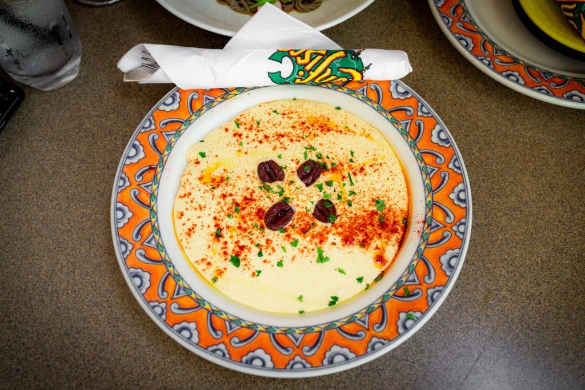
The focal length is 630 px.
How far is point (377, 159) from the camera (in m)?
0.488
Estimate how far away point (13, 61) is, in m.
0.498
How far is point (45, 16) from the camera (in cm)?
49.1
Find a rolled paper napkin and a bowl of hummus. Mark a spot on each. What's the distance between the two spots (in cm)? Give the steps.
Rolled paper napkin: at (265, 65), depth ≈ 49.2 cm
Bowl of hummus: at (291, 204), depth ≈ 47.4 cm
Offset in the image plane ≈ 11.1 cm
Depth offset = 49.2 − 47.4 = 1.8 cm
Total distance = √(offset in the image plane² + depth offset²) = √(11.1² + 1.8²) = 11.2 cm
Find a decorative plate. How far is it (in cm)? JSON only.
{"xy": [292, 338], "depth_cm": 42.0}
